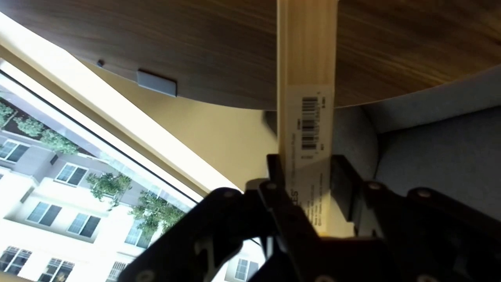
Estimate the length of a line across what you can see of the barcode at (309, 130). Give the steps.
Actual size ≈ 2.9 cm
Endpoints: (309, 149), (310, 97)
Size in pixels = √((310 - 309)² + (149 - 97)²) = 52 px
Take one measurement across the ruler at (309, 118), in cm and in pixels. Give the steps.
Actual size ≈ 2.9 cm
Endpoints: (278, 120), (332, 117)
Size in pixels = √((332 - 278)² + (120 - 117)²) = 54 px
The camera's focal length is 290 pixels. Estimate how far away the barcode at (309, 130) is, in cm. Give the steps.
Depth = focal length × actual size / size in pixels = 290 × 2.9 / 52 = 16.2 cm
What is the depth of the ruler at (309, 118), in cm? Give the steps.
Depth = focal length × actual size / size in pixels = 290 × 2.9 / 54 = 15.6 cm
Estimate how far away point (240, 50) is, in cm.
30.2
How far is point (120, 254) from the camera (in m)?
4.175
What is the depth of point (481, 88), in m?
0.961
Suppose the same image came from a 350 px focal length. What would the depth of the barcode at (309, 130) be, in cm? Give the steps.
Depth = focal length × actual size / size in pixels = 350 × 2.9 / 52 = 19.5 cm
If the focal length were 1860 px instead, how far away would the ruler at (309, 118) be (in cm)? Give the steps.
Depth = focal length × actual size / size in pixels = 1860 × 2.9 / 54 = 99.9 cm
